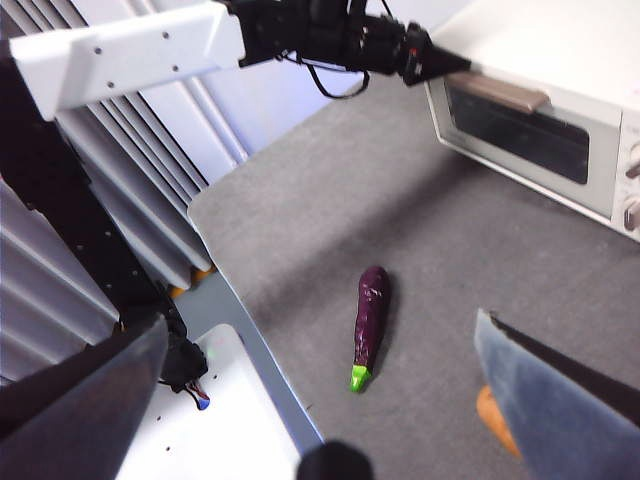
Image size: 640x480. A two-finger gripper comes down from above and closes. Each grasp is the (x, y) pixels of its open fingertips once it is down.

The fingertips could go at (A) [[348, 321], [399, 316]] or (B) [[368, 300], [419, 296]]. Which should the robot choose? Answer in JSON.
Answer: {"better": "A", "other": "finger_hits_object"}

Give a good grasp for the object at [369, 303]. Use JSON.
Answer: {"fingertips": [[355, 305], [397, 301]]}

